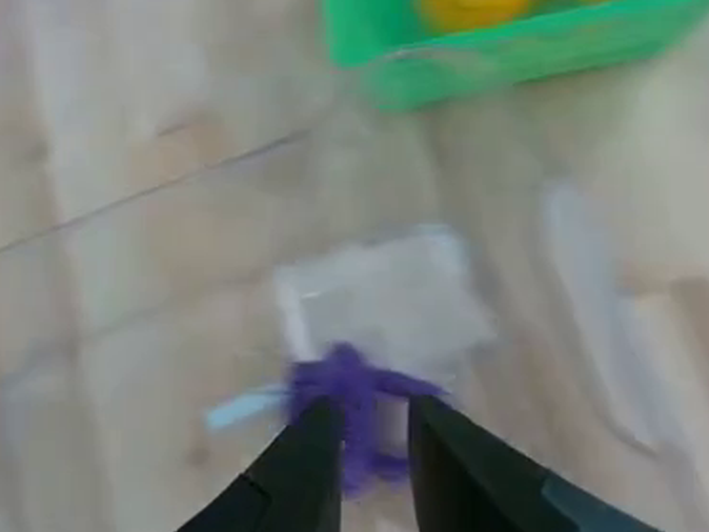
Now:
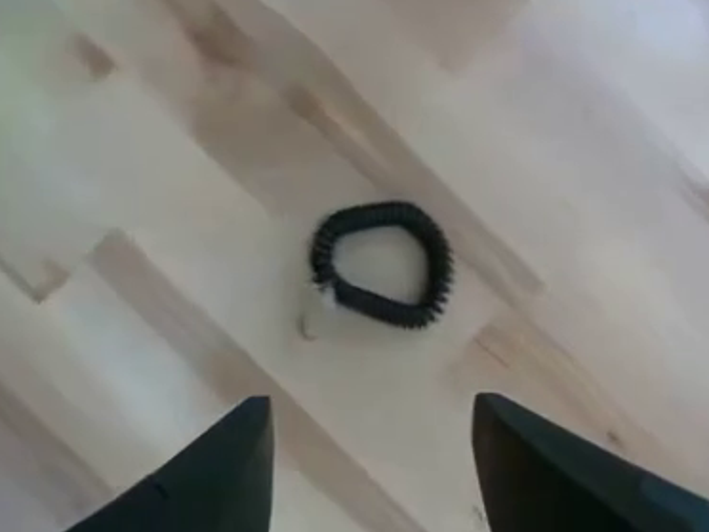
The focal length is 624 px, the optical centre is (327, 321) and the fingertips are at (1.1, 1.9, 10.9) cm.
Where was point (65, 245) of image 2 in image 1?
[654, 265]
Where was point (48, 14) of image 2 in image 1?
out of view
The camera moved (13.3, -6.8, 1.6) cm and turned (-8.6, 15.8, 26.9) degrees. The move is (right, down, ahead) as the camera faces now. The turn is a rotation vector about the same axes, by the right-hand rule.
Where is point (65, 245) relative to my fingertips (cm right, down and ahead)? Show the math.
In image 1: (654, 265)
Lens distortion: small
With the camera's turn undone = (654, 265) rotated by (8.6, -15.8, -26.9) degrees = (395, 83)
Shift in x = 395 - 65 = 330 px
Pixels from centre = 395 - 327 = 68 px
Depth = (focal length × move right - pixels from centre × move ahead) / shift = (624 × 13.3 - 68 × 1.6) / 330 = (8299.2 - 108.8) / 330 = 8190.4 / 330 = 24.8 cm
Right of the camera = (x - centre x) × depth / focal length = (65 - 327) × 24.8 / 624 = -10.4 cm
Down from the camera = (y - centre y) × depth / focal length = (245 - 321) × 24.8 / 624 = -3.0 cm
From the fingertips = (right, down, depth) - fingertips = (-10.4, -3.0, 24.8) - (1.1, 1.9, 10.9) = (-11.5, -4.9, 13.9) cm
Between the fingers? no
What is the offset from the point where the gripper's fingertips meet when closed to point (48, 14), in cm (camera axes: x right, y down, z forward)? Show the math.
In image 1: out of view, so can't triangulate
Estimated depth ≈ 24.1 cm
Right of the camera ≈ -10.9 cm
Down from the camera ≈ -12.0 cm
From the fingertips = (right, down, depth) - fingertips = (-10.9, -12.0, 24.1) - (1.1, 1.9, 10.9) = (-12.0, -13.9, 13.2) cm
Between the fingers? no
